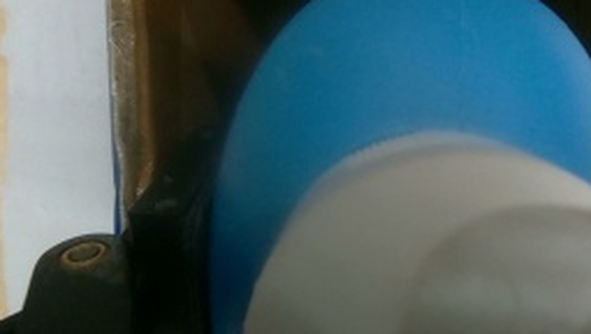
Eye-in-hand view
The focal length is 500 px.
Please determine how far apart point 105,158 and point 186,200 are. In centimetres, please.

Roughly 20.7 cm.

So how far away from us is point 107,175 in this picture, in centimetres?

Roughly 27.9 cm.

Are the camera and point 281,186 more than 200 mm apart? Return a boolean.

False

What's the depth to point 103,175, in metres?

Roughly 0.280 m.

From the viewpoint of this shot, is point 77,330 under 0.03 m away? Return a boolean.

False

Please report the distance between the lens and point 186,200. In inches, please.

Roughly 3.5 in.

